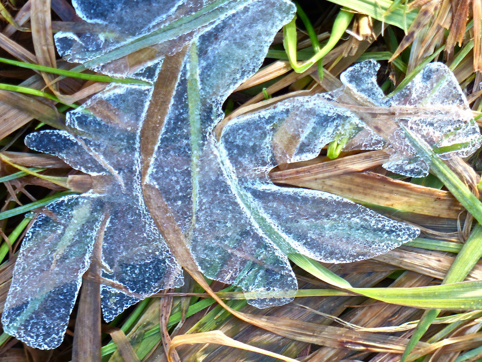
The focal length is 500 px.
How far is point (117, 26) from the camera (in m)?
0.136
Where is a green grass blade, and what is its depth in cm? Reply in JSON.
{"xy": [441, 294], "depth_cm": 13.8}
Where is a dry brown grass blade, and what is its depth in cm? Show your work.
Location: (386, 193)
Edge pixels: (280, 179), (462, 206)
Size in pixels = √((462 − 280)² + (206 − 179)²) = 184 px
Actual size ≈ 5.2 cm
Depth = focal length × actual size / size in pixels = 500 × 5.2 / 184 = 14.1 cm
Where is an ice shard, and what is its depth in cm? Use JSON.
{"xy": [183, 158], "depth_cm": 13.8}
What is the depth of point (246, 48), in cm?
13.8
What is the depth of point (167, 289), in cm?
14.1
